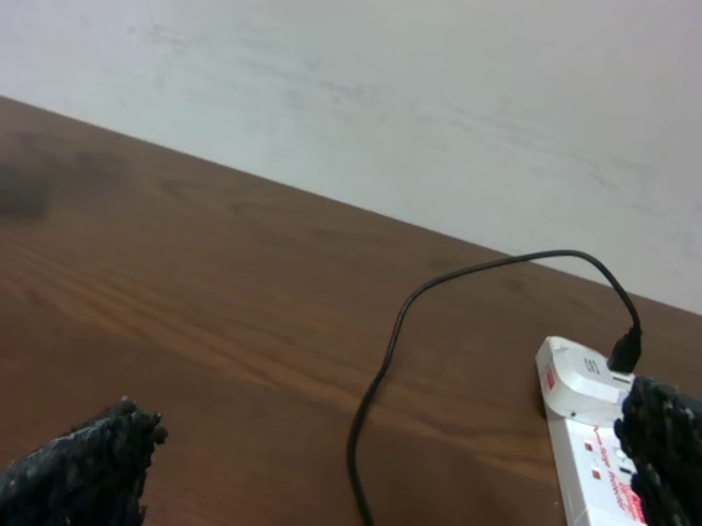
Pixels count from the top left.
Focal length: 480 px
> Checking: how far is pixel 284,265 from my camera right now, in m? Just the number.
0.465
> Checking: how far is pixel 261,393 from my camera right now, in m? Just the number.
0.322
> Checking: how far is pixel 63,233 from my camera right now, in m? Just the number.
0.434
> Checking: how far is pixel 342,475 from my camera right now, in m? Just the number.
0.280
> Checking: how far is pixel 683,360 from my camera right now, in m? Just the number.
0.465
